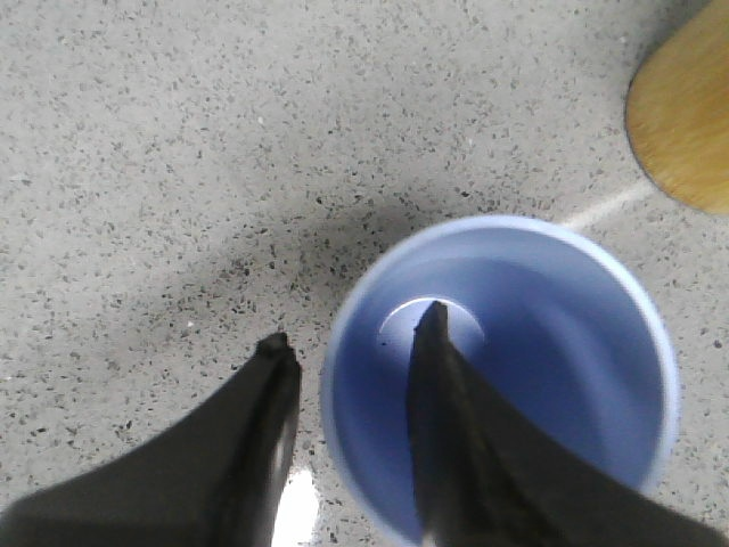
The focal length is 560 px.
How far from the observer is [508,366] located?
0.199 meters

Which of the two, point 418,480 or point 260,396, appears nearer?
point 260,396

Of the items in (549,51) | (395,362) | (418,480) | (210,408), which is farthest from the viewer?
(549,51)

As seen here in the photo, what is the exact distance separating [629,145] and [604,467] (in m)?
0.154

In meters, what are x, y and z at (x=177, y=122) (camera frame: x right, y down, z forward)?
(-0.079, -0.053, 0.236)

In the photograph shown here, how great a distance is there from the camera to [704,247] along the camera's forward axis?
0.235m

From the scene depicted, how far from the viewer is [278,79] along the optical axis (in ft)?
0.787

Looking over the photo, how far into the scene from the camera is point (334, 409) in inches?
4.74

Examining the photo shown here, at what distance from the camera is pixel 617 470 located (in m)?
0.129

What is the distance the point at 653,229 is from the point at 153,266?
207 mm

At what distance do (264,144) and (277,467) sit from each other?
0.166 meters

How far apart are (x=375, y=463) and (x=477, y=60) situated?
177mm

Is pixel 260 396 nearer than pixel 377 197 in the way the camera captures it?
Yes

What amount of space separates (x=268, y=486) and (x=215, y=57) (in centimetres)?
20.0

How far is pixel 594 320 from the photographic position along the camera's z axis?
14.2 centimetres

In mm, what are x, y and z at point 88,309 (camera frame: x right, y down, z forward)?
(-111, 24, 225)

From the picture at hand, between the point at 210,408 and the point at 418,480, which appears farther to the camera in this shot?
the point at 418,480

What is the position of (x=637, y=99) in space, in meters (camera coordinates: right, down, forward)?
(0.112, -0.061, 0.231)

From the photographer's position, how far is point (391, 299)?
0.208 m

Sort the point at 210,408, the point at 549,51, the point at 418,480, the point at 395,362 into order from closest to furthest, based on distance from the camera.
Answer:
the point at 210,408, the point at 418,480, the point at 395,362, the point at 549,51

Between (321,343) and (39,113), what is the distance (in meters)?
0.152

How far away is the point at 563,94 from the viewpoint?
0.794ft

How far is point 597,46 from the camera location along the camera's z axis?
0.804 feet
